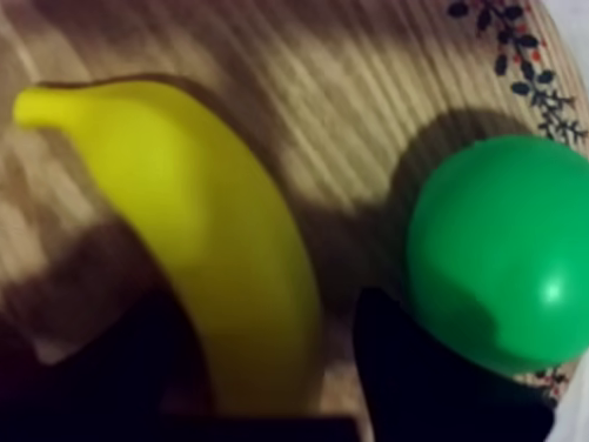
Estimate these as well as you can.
Operator: Camera distance of the round green fruit at [520, 253] (centimetres)?
Robot: The round green fruit at [520, 253] sits about 9.0 centimeters away.
Operator: Estimate the distance from the camera to the banana at [192, 225]. I need it in centimetres.
Robot: Its depth is about 9.5 centimeters.
Operator: Where along the depth axis is pixel [423, 27], counting from the camera (centimetres)?
Robot: Somewhere near 12.3 centimeters.
